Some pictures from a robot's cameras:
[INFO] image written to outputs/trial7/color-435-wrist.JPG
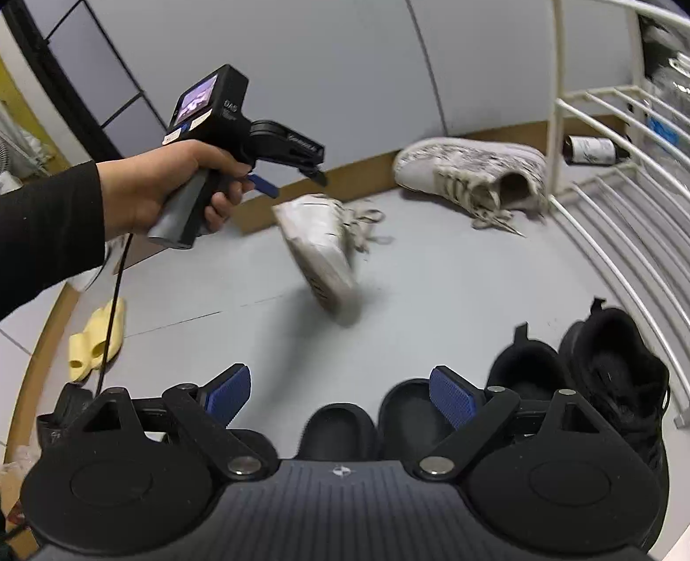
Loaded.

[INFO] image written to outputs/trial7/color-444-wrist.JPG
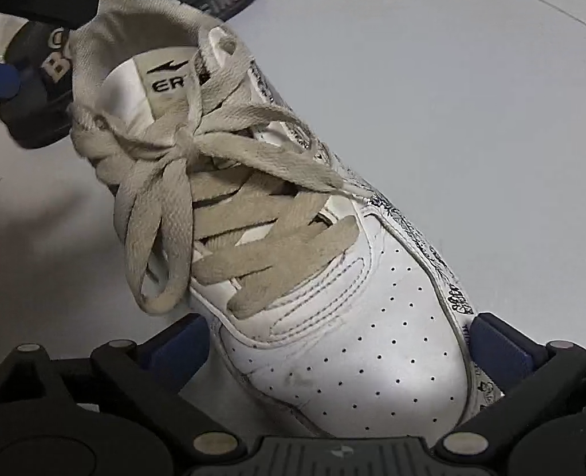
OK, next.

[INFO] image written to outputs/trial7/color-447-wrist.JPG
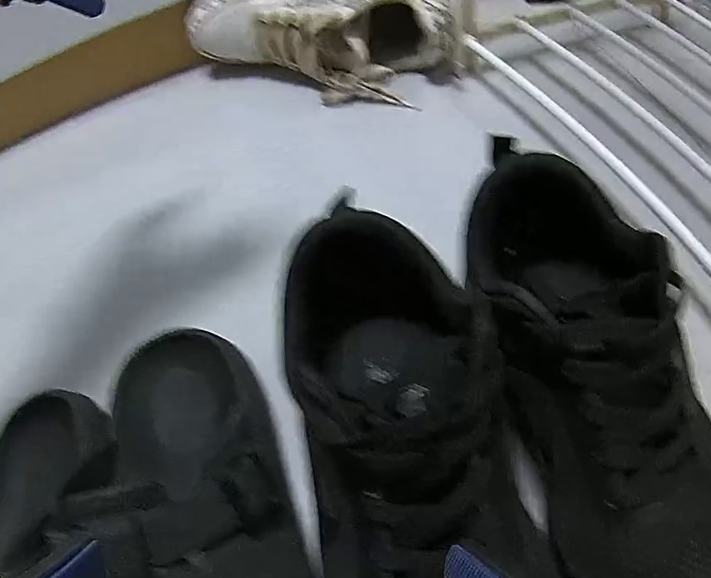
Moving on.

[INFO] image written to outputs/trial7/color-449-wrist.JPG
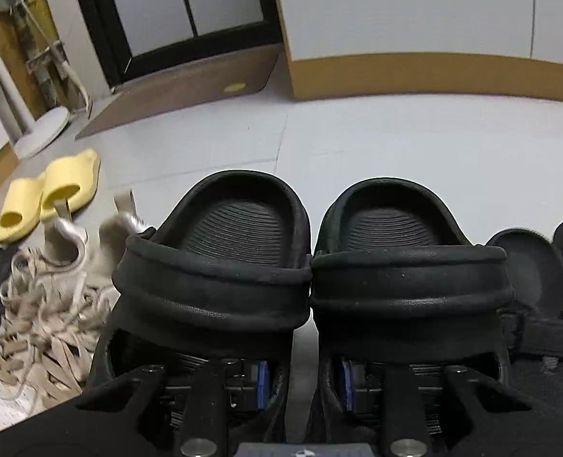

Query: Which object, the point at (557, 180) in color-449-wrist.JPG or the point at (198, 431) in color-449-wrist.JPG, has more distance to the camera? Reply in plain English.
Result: In terms of distance to the camera, between the point at (557, 180) in color-449-wrist.JPG and the point at (198, 431) in color-449-wrist.JPG the larger belongs to the point at (557, 180) in color-449-wrist.JPG.
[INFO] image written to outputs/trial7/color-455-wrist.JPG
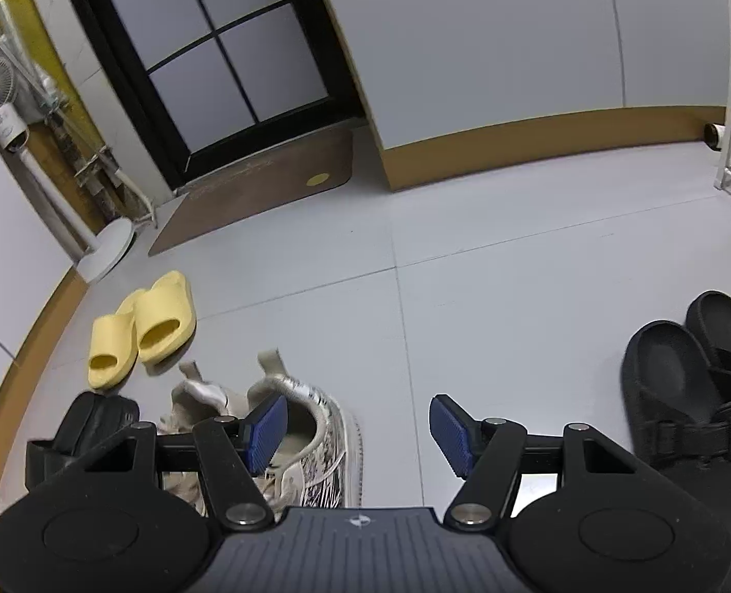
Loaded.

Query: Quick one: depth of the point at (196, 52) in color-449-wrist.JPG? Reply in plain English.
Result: The point at (196, 52) in color-449-wrist.JPG lies at roughly 109.9 centimetres from the camera.
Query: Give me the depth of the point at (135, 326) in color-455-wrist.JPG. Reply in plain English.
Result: The camera sees the point at (135, 326) in color-455-wrist.JPG at a depth of 61.7 centimetres.
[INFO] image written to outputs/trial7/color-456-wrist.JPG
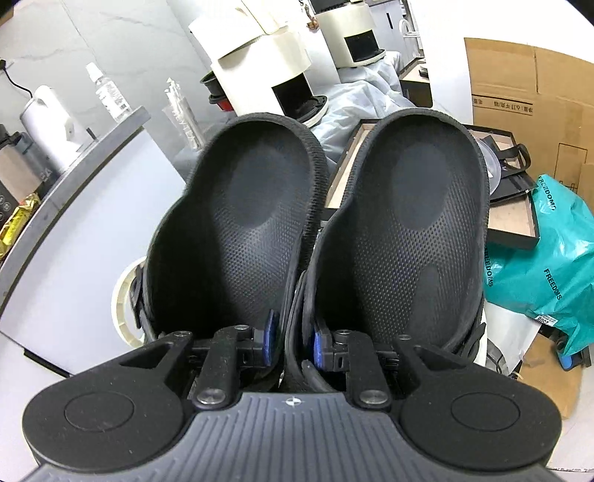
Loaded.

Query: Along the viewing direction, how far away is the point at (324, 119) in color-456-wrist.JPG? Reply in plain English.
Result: Measured from the camera, the point at (324, 119) in color-456-wrist.JPG is 59.8 centimetres away.
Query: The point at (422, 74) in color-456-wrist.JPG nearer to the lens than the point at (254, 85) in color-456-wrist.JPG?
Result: No
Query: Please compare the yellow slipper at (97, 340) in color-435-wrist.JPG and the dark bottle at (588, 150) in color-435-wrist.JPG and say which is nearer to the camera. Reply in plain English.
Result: Out of the yellow slipper at (97, 340) in color-435-wrist.JPG and the dark bottle at (588, 150) in color-435-wrist.JPG, closest to the camera is the dark bottle.
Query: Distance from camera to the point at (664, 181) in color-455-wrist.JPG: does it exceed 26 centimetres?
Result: Yes
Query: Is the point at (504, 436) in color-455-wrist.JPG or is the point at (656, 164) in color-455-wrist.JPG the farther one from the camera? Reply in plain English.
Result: In terms of distance to the camera, between the point at (504, 436) in color-455-wrist.JPG and the point at (656, 164) in color-455-wrist.JPG the larger belongs to the point at (656, 164) in color-455-wrist.JPG.
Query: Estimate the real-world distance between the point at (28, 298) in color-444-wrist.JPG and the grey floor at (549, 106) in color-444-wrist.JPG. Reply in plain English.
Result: The grey floor at (549, 106) in color-444-wrist.JPG lies at a distance from the point at (28, 298) in color-444-wrist.JPG of about 34.9 centimetres.
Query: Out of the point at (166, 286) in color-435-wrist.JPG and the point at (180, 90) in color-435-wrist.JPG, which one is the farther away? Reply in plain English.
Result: Of the point at (166, 286) in color-435-wrist.JPG and the point at (180, 90) in color-435-wrist.JPG, the one sitting further away is the point at (166, 286) in color-435-wrist.JPG.
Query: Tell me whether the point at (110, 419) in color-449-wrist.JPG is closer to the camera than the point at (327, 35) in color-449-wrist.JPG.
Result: Yes
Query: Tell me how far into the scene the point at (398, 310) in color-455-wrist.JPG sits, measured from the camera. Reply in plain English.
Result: In camera coordinates, the point at (398, 310) in color-455-wrist.JPG has a depth of 48.5 centimetres.
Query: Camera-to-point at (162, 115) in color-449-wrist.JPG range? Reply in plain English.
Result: From the lens, the point at (162, 115) in color-449-wrist.JPG is about 81.5 centimetres away.
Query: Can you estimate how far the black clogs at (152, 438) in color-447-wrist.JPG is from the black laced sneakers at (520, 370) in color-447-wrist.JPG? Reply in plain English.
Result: As the crow flies, the black laced sneakers at (520, 370) in color-447-wrist.JPG to the black clogs at (152, 438) in color-447-wrist.JPG is 20.1 centimetres.
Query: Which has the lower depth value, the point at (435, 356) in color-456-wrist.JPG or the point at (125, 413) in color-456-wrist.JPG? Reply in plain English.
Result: Comparing how far the point at (435, 356) in color-456-wrist.JPG and the point at (125, 413) in color-456-wrist.JPG are from the camera, the nearer is the point at (125, 413) in color-456-wrist.JPG.
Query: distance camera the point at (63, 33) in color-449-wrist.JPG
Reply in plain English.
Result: The camera is separated from the point at (63, 33) in color-449-wrist.JPG by 100.3 centimetres.
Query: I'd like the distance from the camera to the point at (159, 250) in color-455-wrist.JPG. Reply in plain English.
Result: In camera coordinates, the point at (159, 250) in color-455-wrist.JPG has a depth of 89.1 centimetres.
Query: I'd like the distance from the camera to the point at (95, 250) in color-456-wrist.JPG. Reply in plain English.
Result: The scene depth at the point at (95, 250) in color-456-wrist.JPG is 41.4 centimetres.
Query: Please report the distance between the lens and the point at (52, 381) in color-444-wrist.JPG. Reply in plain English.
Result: Along the camera's viewing axis, the point at (52, 381) in color-444-wrist.JPG is 7.2 centimetres out.
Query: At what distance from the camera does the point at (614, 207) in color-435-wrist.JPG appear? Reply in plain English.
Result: The depth of the point at (614, 207) in color-435-wrist.JPG is 43.8 centimetres.
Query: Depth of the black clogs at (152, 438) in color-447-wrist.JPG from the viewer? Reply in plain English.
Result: The distance from the camera to the black clogs at (152, 438) in color-447-wrist.JPG comes out to 32.5 centimetres.
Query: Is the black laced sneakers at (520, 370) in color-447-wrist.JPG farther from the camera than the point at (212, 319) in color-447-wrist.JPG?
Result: No
